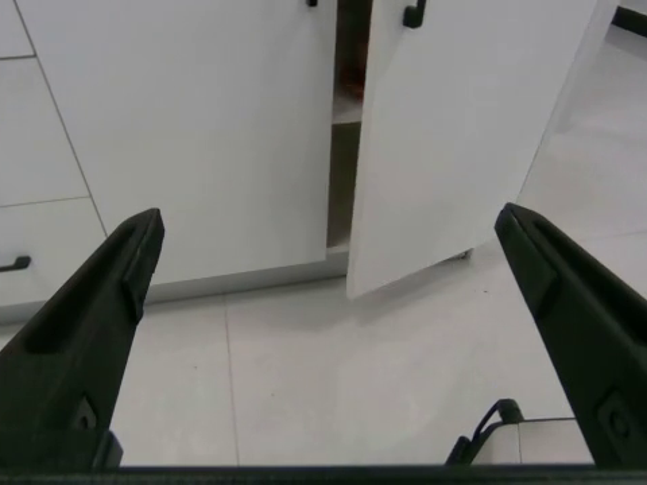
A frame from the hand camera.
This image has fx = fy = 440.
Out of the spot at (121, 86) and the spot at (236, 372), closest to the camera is the spot at (121, 86).
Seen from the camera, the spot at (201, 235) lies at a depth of 75.9 cm.
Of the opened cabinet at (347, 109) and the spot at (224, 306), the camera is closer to the opened cabinet at (347, 109).
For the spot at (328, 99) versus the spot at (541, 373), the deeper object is the spot at (541, 373).
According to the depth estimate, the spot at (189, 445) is 70.8 cm from the camera.
